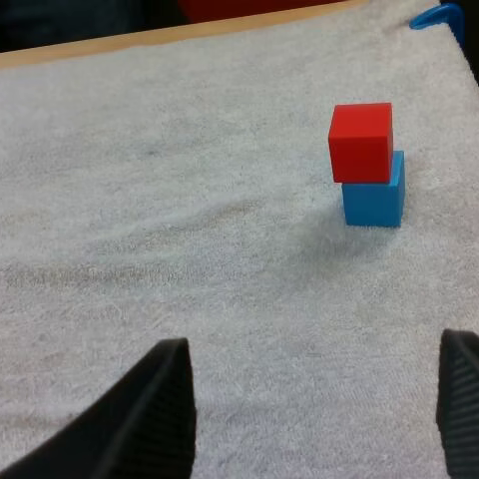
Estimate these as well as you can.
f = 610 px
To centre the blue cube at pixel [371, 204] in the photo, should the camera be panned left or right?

Right

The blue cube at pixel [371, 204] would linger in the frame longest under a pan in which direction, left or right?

Right

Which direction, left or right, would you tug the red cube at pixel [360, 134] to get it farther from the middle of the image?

Right

